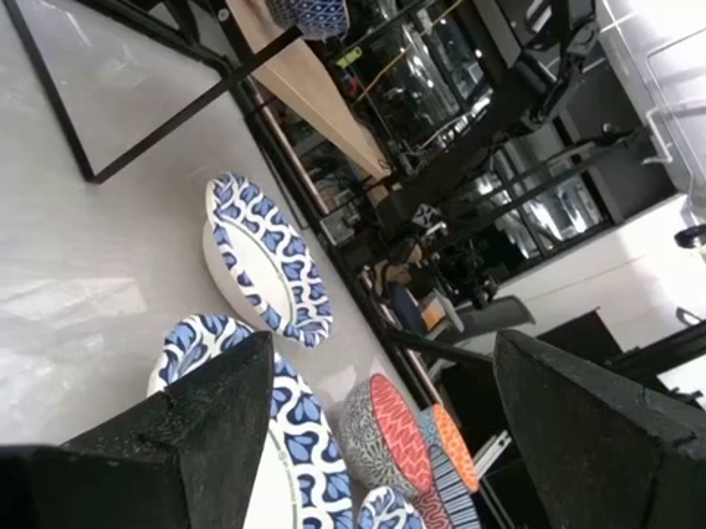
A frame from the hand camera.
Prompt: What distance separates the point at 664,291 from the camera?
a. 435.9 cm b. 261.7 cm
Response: a.

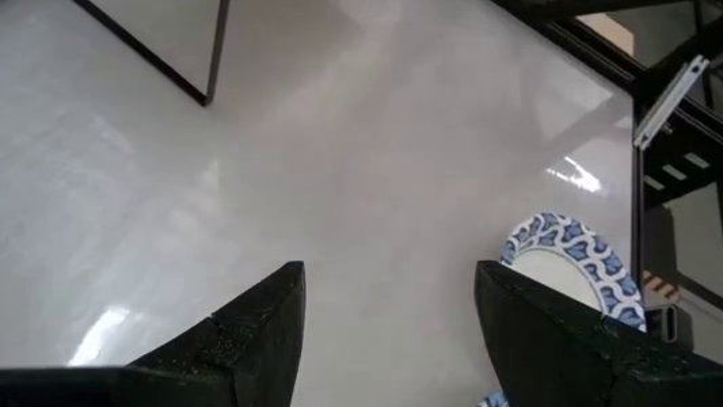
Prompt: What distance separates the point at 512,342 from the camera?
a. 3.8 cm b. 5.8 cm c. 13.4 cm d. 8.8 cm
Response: d.

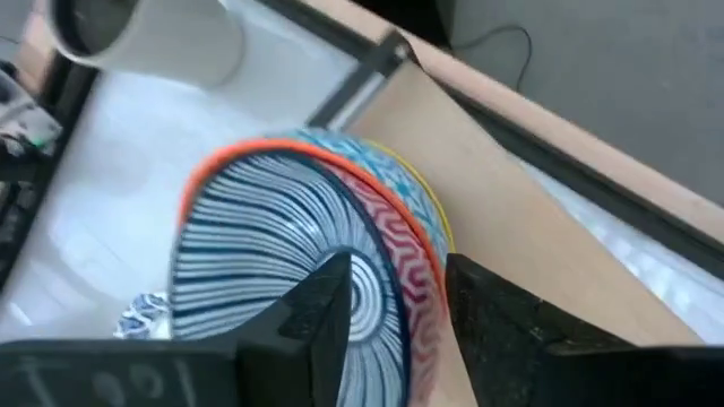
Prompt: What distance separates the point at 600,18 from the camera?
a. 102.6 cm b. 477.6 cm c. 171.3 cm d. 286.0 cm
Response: a.

